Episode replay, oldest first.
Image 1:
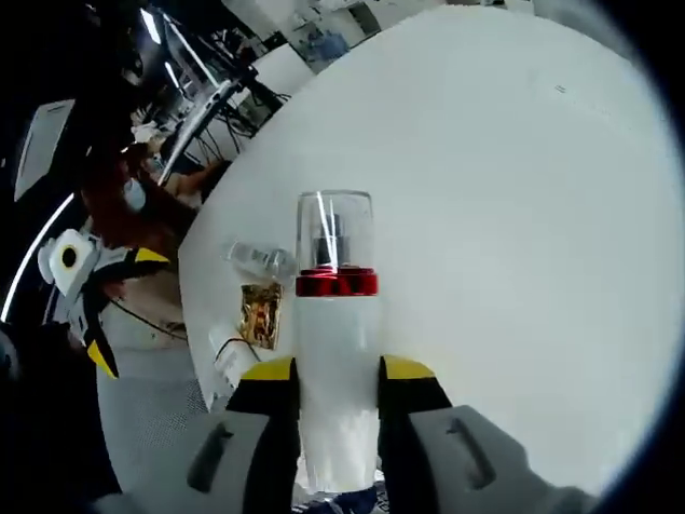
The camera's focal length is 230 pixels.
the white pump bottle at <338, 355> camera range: 3.3 in
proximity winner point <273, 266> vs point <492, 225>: point <492, 225>
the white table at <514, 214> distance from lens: 4.8 in
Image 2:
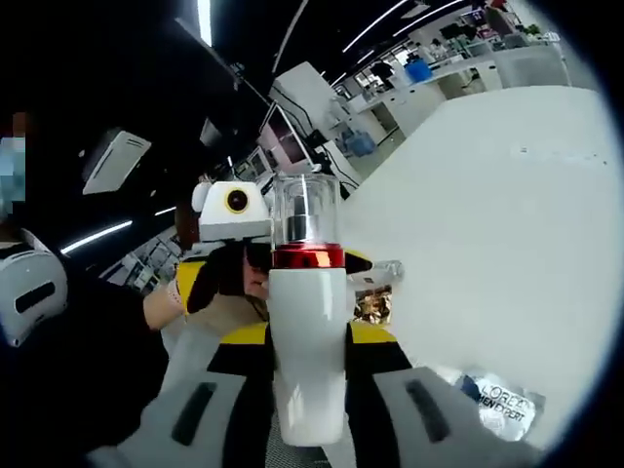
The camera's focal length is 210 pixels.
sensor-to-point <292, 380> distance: 3.2 in
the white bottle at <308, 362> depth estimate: 3.2 in
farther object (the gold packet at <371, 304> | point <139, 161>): point <139, 161>
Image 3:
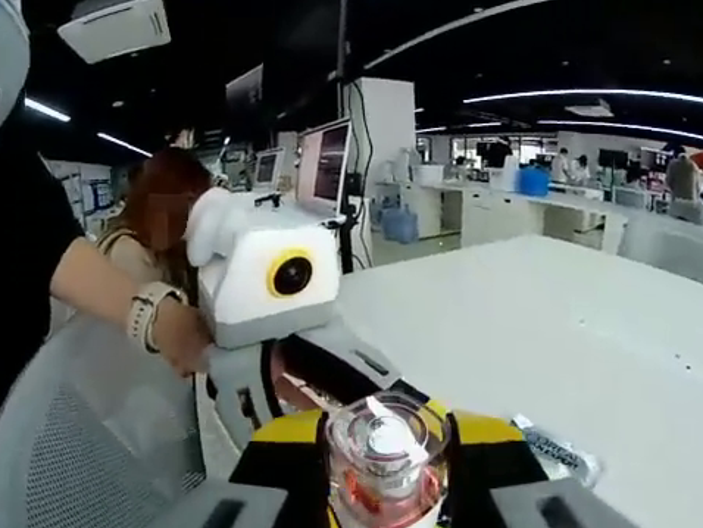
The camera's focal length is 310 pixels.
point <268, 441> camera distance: 3.3 in
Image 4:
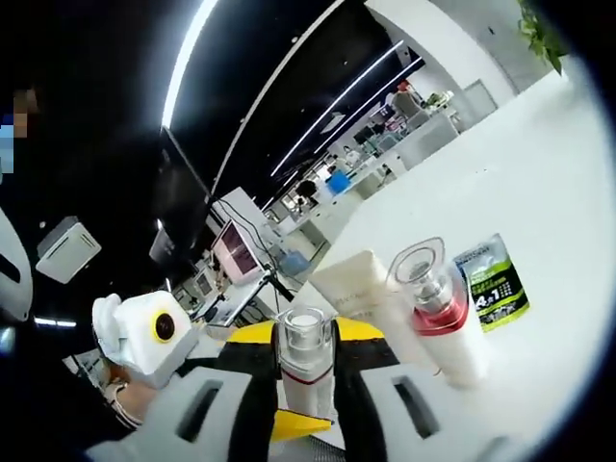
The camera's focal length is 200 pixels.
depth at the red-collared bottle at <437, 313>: 3.7 in
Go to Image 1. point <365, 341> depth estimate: 3.5 in
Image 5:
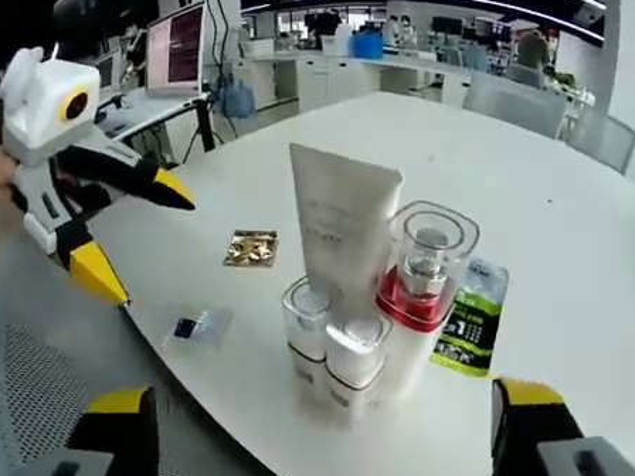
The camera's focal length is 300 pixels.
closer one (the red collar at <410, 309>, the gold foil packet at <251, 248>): the red collar
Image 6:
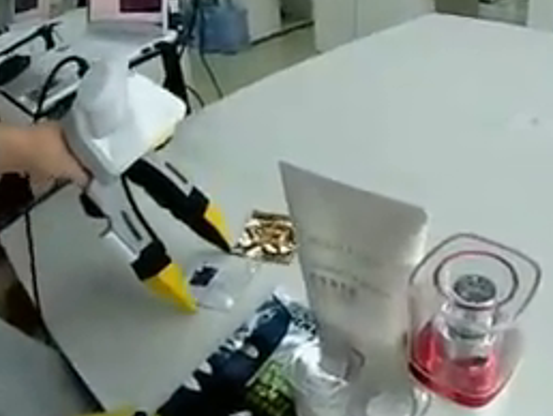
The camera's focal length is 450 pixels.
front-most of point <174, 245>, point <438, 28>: point <174, 245>
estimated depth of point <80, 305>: 16.0 in
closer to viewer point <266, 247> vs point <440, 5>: point <266, 247>
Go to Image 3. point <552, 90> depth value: 140.1 in
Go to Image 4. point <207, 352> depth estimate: 5.8 in
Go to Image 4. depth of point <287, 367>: 3.8 in
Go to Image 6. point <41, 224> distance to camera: 21.4 in
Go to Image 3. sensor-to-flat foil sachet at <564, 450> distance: 8.0 in
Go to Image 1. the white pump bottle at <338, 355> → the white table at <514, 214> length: 5.7 in
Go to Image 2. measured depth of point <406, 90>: 74.6 in
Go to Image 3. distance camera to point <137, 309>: 8.1 in
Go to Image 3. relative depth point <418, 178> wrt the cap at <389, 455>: 144.1 in
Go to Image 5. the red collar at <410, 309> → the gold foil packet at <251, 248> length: 10.6 in
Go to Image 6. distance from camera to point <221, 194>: 20.4 in
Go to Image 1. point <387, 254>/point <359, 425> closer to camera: point <359, 425>
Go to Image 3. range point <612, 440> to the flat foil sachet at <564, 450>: 2.5 in
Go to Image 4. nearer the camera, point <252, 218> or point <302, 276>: point <302, 276>
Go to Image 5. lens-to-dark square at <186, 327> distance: 10.9 in
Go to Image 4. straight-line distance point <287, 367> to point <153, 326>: 4.1 in
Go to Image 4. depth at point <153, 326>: 4.2 in
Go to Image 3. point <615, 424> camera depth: 8.2 in
